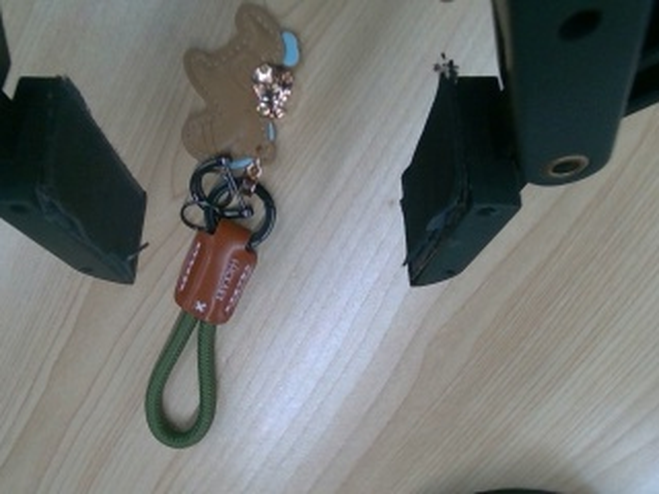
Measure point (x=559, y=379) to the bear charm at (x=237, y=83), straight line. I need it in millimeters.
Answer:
184 mm.
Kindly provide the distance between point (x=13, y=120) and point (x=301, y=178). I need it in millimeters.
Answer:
113 mm.
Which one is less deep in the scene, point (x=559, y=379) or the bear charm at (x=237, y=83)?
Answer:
The bear charm at (x=237, y=83).
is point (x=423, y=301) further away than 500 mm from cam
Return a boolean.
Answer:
False
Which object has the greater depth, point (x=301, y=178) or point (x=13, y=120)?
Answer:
Point (x=301, y=178).
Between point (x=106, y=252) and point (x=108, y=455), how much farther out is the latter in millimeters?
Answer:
112 mm.
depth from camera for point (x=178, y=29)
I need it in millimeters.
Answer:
163 mm.
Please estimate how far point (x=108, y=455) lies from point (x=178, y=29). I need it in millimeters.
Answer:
191 mm.
